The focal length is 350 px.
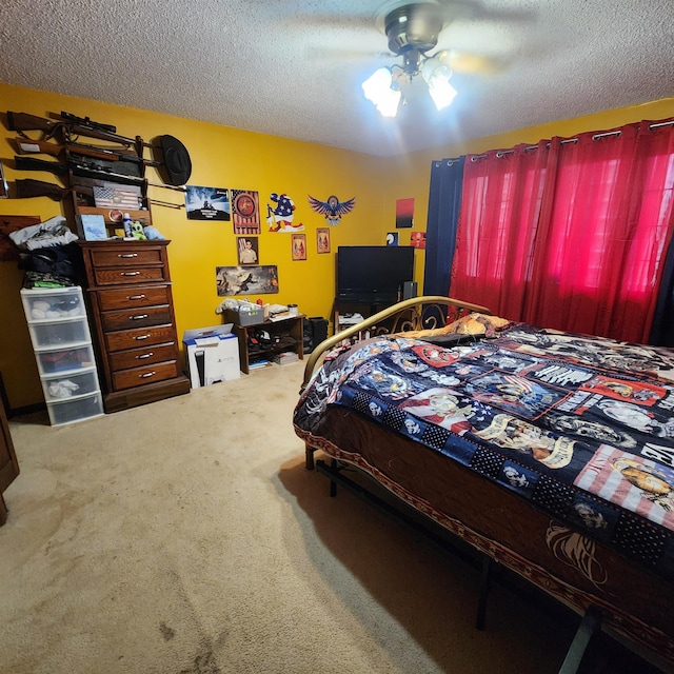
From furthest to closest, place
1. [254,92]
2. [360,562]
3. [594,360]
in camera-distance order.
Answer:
[254,92] → [594,360] → [360,562]

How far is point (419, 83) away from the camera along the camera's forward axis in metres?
2.24

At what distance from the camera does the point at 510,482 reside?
1.02 m

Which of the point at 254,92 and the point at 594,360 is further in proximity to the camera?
the point at 254,92

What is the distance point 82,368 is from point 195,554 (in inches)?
69.9

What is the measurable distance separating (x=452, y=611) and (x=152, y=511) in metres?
1.43

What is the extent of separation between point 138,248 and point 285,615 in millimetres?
2551

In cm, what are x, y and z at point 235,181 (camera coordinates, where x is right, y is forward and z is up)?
(-97, 338, 148)

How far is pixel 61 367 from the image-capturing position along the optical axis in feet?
8.34

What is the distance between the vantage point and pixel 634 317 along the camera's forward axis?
2.64 meters

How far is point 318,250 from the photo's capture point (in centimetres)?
411

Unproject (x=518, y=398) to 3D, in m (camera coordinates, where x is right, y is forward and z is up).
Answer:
(0.72, 1.40, -0.24)

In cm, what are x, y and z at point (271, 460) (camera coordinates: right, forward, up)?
(-41, 218, -76)

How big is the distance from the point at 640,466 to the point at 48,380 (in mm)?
3220

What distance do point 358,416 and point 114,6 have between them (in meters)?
2.03

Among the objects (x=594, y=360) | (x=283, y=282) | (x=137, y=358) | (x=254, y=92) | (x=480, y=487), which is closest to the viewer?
(x=480, y=487)

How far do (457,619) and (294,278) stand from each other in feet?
10.9

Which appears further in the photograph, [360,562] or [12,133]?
[12,133]

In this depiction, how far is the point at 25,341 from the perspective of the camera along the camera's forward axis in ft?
8.83

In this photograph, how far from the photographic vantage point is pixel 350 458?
157cm

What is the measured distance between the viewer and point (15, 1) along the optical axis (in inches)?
57.9

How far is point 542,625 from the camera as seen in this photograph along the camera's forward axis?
124 cm

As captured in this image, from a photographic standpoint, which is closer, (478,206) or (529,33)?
(529,33)
